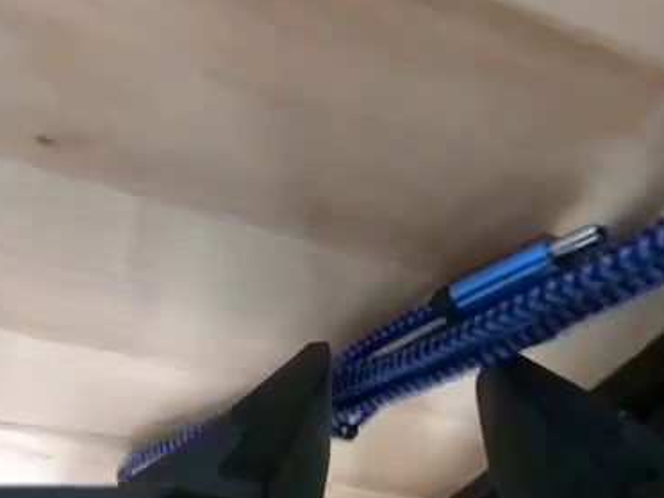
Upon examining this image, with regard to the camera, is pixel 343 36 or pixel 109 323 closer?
pixel 343 36

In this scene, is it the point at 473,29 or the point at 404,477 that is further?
the point at 404,477

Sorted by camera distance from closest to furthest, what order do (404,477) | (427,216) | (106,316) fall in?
(427,216), (106,316), (404,477)

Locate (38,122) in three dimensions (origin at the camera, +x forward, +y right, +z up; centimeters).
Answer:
(7.7, -3.8, 1.7)

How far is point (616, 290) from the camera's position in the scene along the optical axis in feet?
0.266

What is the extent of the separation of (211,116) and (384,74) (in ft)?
0.075

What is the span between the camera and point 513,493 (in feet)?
0.289

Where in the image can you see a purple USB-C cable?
(539,297)

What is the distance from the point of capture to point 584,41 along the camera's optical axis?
66mm

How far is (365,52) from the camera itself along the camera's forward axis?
0.068 m

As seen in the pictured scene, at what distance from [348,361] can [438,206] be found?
3.9cm

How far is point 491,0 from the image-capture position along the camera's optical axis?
6.3 centimetres

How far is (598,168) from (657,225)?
0.012 meters

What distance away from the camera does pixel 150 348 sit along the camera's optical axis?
0.373ft

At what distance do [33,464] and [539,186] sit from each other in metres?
0.149

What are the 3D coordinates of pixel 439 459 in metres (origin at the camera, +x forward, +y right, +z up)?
(0.147, 0.028, -0.055)

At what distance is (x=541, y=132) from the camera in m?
0.075

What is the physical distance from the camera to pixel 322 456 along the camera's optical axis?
85mm
